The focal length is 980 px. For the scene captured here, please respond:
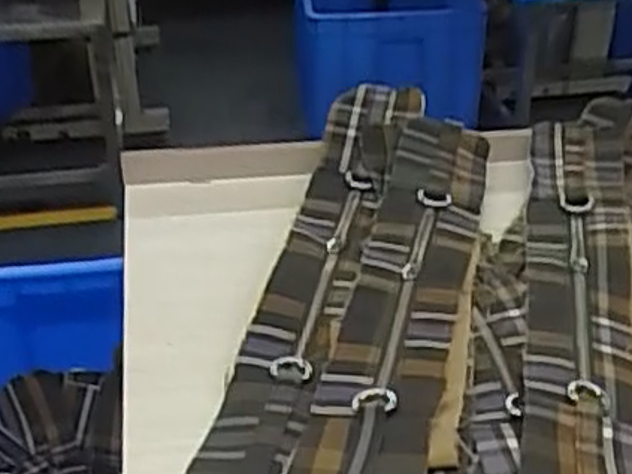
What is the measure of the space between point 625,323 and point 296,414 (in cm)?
21.3

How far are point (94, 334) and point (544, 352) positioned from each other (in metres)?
0.544

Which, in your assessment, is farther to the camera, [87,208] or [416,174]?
[87,208]

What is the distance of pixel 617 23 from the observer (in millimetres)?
2517

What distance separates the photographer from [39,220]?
93.08 inches

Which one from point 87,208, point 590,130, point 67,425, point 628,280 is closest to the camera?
point 628,280

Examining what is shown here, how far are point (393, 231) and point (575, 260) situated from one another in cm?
12.1

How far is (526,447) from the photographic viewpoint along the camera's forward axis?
48.4 cm

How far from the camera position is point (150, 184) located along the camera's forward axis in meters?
0.754

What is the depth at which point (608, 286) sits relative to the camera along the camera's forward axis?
606 millimetres

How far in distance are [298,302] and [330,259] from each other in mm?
52

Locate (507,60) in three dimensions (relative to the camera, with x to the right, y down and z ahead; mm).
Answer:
(535, -488, 2784)

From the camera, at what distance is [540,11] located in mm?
2449

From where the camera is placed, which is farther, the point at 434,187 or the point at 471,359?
the point at 434,187

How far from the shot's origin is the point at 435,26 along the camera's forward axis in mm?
2395

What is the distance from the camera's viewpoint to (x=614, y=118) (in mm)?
778

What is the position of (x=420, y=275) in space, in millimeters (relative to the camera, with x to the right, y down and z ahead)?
(65, 24, 611)

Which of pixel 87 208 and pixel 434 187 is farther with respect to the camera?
pixel 87 208

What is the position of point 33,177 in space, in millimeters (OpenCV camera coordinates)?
(-664, -137, 2367)

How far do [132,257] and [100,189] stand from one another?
1.710 meters

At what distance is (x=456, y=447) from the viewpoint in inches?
19.06

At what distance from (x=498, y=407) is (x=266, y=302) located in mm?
158

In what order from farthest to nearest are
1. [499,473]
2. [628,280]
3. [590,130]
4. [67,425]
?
[67,425]
[590,130]
[628,280]
[499,473]
